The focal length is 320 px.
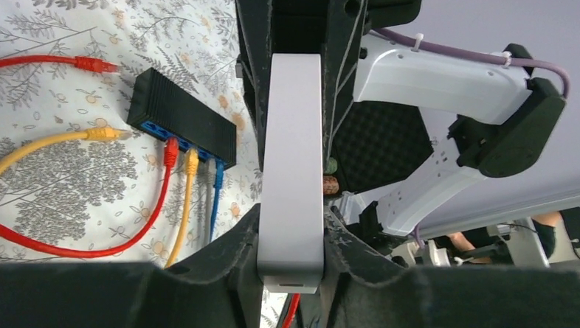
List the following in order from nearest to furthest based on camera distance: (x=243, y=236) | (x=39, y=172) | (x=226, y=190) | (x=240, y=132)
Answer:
(x=243, y=236), (x=39, y=172), (x=226, y=190), (x=240, y=132)

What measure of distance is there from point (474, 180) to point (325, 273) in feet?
1.239

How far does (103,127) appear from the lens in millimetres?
308

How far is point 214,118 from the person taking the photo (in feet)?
1.366

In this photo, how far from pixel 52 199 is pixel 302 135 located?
23.1 cm

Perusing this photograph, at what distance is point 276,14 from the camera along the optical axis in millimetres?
177

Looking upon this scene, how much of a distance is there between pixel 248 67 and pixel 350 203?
0.688 meters

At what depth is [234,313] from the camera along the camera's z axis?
0.227ft

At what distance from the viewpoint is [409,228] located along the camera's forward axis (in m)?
0.515

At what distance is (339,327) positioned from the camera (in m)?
0.071

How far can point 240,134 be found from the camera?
1.663 feet

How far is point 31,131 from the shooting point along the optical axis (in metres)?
0.253

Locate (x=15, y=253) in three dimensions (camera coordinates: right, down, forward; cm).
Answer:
(-18.9, 6.2, 21.8)

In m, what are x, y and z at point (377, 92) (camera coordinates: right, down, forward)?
(0.089, -0.073, 0.322)

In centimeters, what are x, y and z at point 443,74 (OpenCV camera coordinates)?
(14.7, -8.6, 30.2)

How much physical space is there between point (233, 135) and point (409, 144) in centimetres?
43.0

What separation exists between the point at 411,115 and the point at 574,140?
0.334 metres

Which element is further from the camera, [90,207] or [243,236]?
[90,207]

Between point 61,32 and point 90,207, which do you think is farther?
point 61,32

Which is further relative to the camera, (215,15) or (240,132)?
(215,15)

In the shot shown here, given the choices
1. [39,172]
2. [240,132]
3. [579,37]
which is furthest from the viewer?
[579,37]

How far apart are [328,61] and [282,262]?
10.1 cm

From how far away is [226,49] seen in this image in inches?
21.97
